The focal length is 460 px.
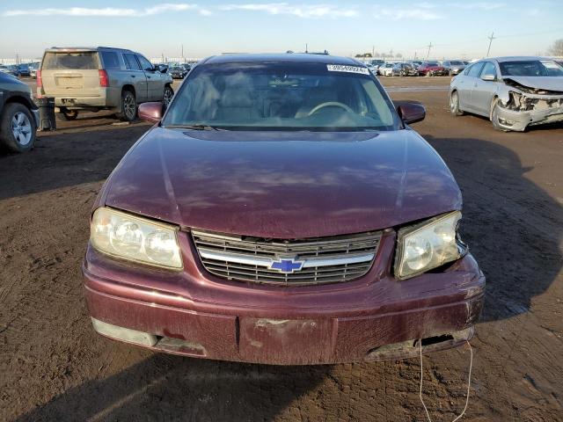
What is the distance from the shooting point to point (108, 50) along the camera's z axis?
11.6 meters

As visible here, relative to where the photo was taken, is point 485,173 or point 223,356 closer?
point 223,356

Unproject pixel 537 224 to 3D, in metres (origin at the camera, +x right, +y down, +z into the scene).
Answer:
(2.53, 0.13, 4.54)

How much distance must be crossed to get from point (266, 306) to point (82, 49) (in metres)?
11.3

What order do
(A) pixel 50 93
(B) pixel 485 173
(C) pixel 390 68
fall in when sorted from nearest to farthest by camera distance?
(B) pixel 485 173
(A) pixel 50 93
(C) pixel 390 68

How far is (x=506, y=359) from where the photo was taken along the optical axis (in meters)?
2.48

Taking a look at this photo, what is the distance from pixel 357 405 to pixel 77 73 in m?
11.1

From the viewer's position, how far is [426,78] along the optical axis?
4000cm

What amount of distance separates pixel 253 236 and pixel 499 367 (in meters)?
1.55

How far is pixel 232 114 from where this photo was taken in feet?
10.5

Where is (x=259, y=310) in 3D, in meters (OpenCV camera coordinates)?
(-0.09, 0.39, 1.80)

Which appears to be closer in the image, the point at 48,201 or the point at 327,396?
the point at 327,396

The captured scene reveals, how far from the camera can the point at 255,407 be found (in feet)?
6.91

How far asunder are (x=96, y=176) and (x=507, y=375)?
18.8ft

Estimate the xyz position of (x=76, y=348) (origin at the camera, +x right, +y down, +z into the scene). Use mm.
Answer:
(-1134, 763, 2543)

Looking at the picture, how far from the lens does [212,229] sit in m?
1.88

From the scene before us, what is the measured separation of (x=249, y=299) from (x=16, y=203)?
447cm

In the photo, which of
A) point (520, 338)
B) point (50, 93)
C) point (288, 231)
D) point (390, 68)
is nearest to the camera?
point (288, 231)

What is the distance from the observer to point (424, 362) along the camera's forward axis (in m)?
2.46

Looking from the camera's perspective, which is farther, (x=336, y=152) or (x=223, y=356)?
(x=336, y=152)

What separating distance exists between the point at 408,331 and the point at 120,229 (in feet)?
4.37

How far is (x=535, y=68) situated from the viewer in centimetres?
1057

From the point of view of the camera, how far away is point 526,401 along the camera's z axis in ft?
7.09
